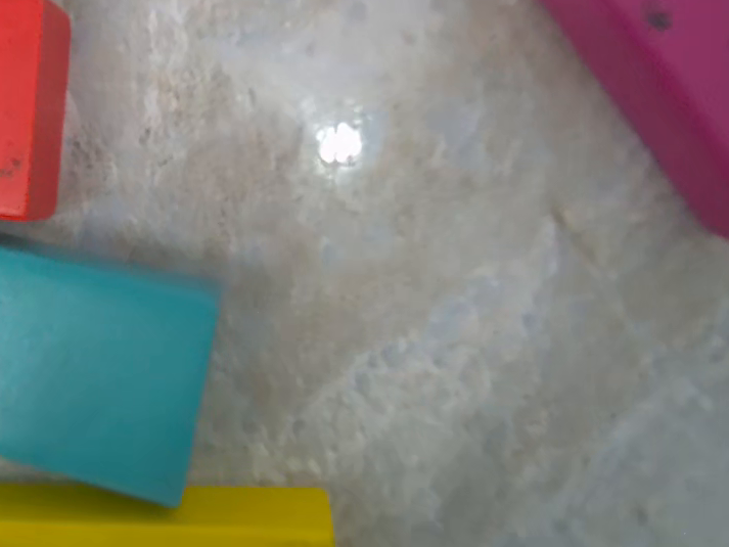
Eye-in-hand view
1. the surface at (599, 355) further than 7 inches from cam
No
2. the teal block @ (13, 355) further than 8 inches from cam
No
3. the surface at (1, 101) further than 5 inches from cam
No
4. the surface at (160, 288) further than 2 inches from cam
Yes
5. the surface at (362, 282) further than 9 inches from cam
No
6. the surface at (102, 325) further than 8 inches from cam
No
